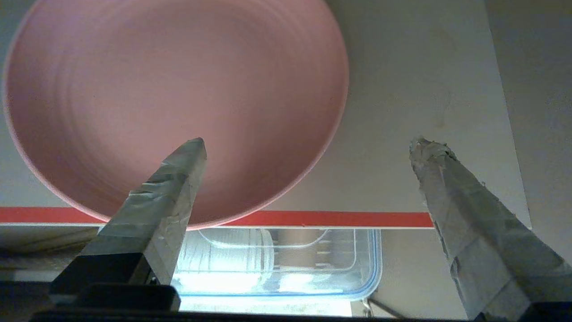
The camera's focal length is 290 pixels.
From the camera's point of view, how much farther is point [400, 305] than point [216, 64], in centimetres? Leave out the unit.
15.2

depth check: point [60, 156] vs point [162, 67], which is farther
point [162, 67]

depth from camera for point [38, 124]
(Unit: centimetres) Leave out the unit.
17.0

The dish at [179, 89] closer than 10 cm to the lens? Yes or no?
No.

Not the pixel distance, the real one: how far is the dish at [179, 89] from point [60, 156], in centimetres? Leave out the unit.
8.2

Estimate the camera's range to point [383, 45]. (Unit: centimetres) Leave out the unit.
22.8

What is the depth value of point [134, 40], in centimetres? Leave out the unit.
20.8

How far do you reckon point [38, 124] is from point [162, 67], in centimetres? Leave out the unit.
8.2

